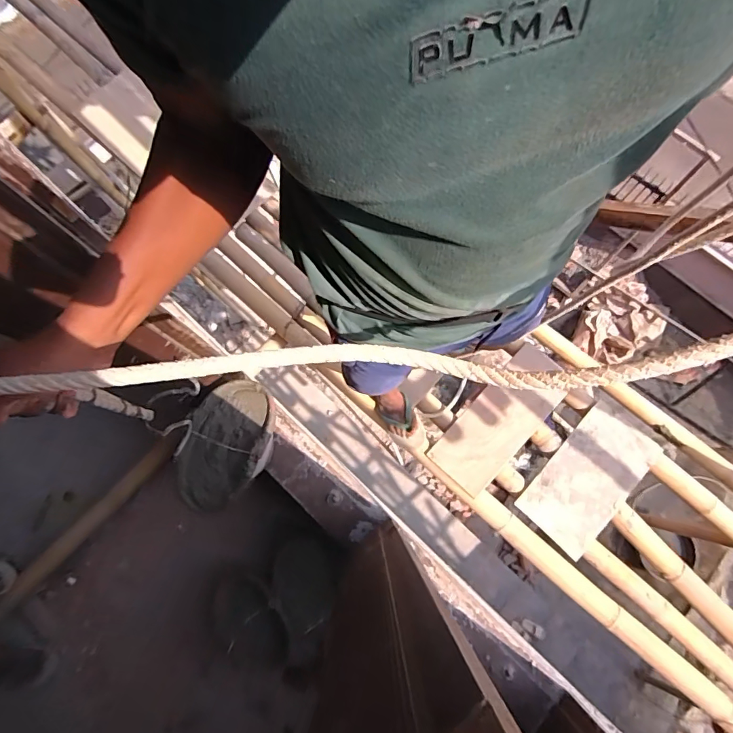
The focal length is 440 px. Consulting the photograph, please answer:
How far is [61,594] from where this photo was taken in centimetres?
136.1

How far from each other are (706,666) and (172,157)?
1773 millimetres

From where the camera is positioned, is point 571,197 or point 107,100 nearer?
point 571,197

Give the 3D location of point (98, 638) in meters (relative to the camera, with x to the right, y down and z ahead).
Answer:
(-0.823, 0.835, 1.363)

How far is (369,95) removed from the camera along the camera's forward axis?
205 millimetres

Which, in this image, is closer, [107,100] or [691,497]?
[691,497]

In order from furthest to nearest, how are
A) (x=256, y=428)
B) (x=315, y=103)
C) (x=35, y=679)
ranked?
(x=35, y=679) > (x=256, y=428) > (x=315, y=103)

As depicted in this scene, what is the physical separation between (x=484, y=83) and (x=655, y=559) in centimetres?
157.4

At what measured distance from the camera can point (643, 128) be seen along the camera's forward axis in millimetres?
259

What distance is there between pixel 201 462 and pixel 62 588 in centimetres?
85.8

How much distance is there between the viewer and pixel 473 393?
1.46 metres

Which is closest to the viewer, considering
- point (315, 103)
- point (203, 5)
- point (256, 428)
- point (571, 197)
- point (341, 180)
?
point (203, 5)

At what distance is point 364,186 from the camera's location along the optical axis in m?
0.26

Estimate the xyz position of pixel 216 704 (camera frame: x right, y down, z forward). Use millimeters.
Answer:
(-452, 1023, 1340)

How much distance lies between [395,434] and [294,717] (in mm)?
912

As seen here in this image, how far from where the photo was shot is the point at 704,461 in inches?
57.05

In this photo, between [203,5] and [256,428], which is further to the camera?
[256,428]

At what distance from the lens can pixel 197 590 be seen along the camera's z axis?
4.766 feet

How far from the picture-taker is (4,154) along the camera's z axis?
0.90m

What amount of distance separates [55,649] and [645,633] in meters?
1.73

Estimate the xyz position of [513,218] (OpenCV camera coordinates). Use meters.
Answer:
(0.103, -0.103, 0.311)

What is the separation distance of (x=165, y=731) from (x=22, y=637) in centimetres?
50.2

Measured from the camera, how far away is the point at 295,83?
0.666 feet
